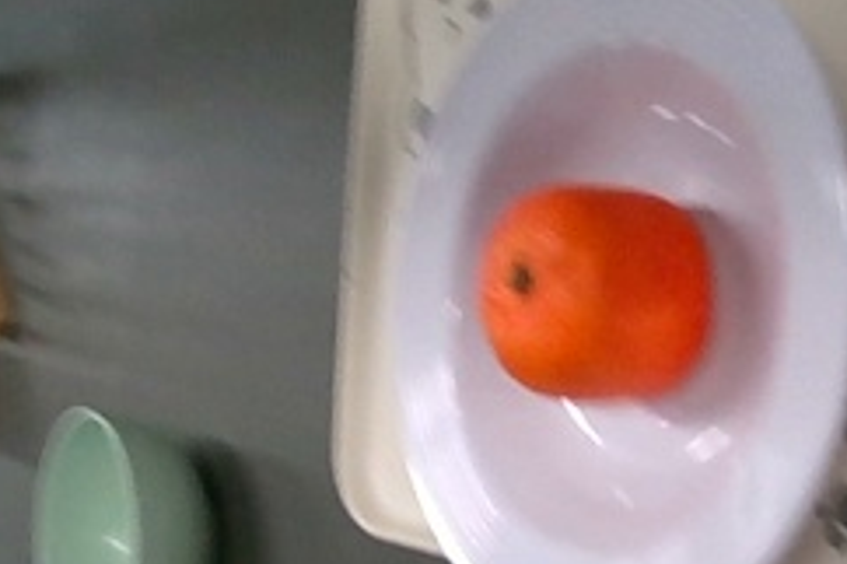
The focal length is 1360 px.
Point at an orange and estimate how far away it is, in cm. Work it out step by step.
Position in the image: (593, 271)
Edges: (481, 292), (712, 292)
Span in pixels = 712 - 481 = 231 px
True span ~ 7.2 cm
Distance = focal length * true span / span in pixels = 1360 * 7.2 / 231 = 42.4 cm
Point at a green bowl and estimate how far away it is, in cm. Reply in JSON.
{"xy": [96, 551], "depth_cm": 73.2}
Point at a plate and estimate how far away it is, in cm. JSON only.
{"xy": [610, 527], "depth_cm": 44.1}
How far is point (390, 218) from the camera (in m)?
0.577
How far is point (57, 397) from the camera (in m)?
0.879
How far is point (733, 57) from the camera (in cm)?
40.4
